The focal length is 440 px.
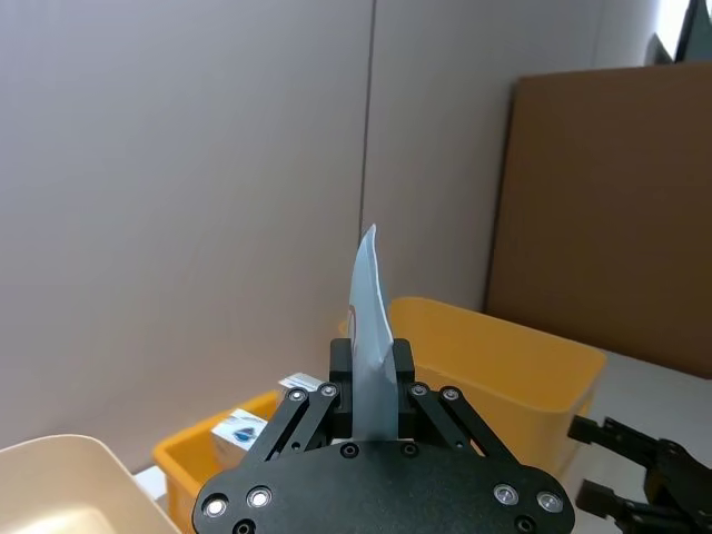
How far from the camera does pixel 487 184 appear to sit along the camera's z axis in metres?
0.910

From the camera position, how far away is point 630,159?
77.6 centimetres

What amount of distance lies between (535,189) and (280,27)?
622 mm

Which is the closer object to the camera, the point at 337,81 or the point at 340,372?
the point at 340,372

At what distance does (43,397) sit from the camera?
374 mm

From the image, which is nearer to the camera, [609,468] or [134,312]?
[134,312]

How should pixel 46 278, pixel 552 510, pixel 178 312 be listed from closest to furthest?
pixel 552 510
pixel 46 278
pixel 178 312

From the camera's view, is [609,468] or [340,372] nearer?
[340,372]

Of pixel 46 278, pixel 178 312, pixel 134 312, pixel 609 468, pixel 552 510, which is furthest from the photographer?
pixel 609 468

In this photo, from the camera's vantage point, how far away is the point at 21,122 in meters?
0.323

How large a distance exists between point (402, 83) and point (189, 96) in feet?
1.108

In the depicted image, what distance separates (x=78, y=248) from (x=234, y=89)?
0.214 meters

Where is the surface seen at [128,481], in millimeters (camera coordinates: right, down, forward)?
(-178, 167, 341)

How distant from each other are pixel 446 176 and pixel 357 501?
0.731 m

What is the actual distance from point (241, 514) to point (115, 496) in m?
0.337

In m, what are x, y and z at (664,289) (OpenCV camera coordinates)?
(0.557, 0.038, 0.779)

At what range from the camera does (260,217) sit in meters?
0.504

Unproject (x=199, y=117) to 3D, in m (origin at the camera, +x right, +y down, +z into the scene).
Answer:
(-0.151, -0.147, 0.424)

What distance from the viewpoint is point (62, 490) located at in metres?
0.384

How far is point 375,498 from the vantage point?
11.0cm

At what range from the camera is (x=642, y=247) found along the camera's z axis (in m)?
0.789

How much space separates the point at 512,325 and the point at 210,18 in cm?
51.6

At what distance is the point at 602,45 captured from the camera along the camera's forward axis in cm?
124.5
